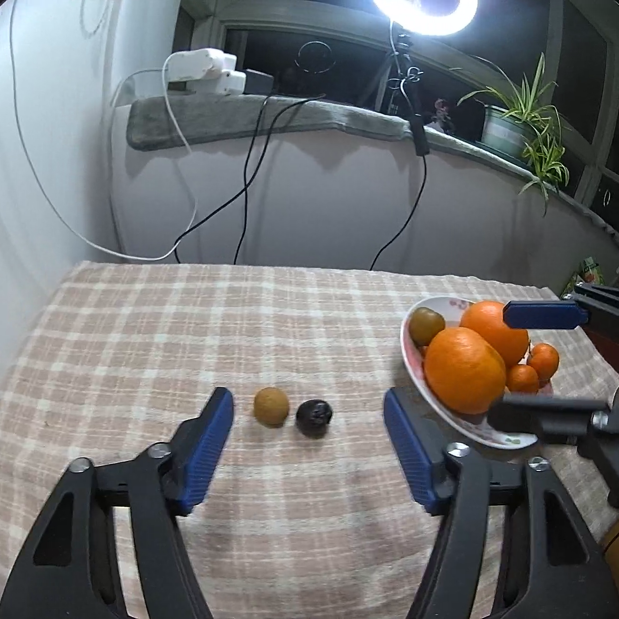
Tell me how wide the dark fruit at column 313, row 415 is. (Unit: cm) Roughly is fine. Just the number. 2
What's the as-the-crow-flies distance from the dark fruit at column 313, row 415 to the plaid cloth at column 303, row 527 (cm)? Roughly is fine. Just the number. 8
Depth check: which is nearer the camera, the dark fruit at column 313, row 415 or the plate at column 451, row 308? dark fruit
